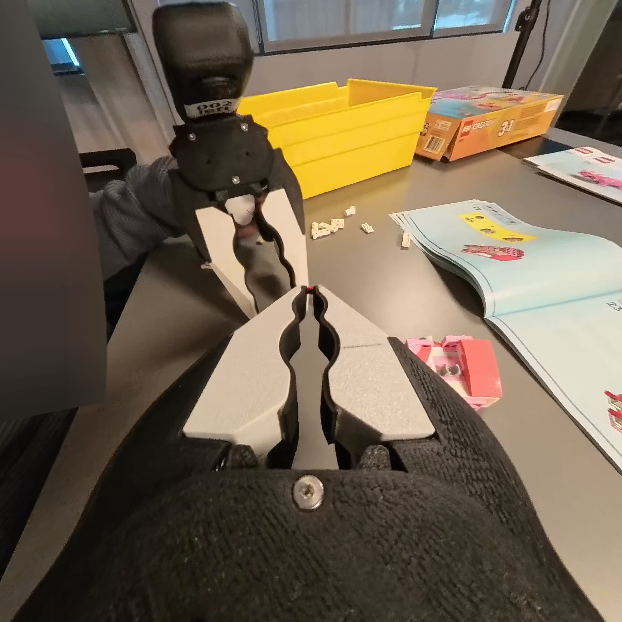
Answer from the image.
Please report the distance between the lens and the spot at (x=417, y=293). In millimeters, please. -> 238
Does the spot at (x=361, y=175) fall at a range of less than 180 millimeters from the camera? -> No.
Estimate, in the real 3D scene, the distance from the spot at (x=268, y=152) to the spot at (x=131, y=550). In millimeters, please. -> 232
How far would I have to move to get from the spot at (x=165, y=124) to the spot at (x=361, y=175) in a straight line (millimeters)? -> 2676
